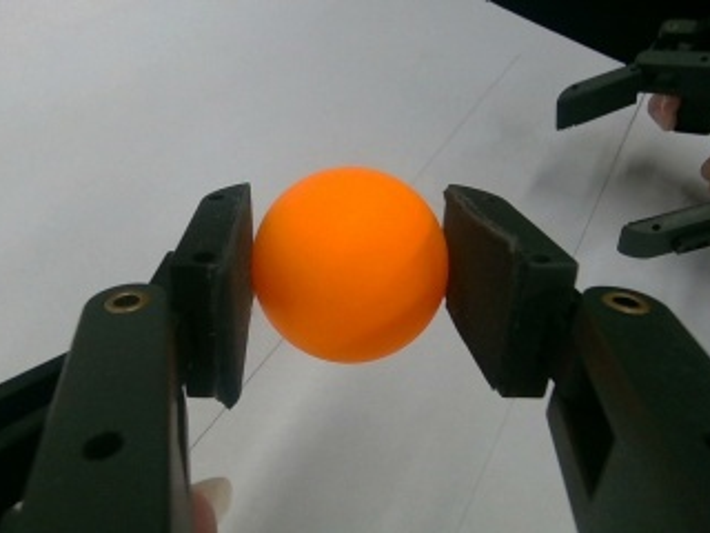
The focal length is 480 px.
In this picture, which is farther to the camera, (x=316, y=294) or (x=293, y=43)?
(x=293, y=43)

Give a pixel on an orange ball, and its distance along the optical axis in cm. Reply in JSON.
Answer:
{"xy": [351, 265], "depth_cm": 9.0}

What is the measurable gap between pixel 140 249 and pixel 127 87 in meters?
0.113

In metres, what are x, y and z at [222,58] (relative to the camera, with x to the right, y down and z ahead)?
(-0.083, -0.130, 0.294)

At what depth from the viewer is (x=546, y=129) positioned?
331 mm

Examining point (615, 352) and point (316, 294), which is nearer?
point (615, 352)

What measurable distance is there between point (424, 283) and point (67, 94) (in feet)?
0.805

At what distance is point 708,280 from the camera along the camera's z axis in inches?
11.01

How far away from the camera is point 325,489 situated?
16.9 centimetres

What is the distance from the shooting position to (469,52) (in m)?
0.367

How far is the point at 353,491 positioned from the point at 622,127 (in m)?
0.317

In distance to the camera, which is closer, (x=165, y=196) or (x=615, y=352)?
(x=615, y=352)

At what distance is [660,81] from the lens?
252 mm

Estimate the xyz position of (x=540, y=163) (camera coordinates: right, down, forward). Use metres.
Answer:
(0.114, -0.064, 0.308)

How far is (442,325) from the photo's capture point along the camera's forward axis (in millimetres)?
221

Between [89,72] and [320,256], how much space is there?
0.812 feet

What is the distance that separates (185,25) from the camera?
30.6cm

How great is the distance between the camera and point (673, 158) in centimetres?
34.4
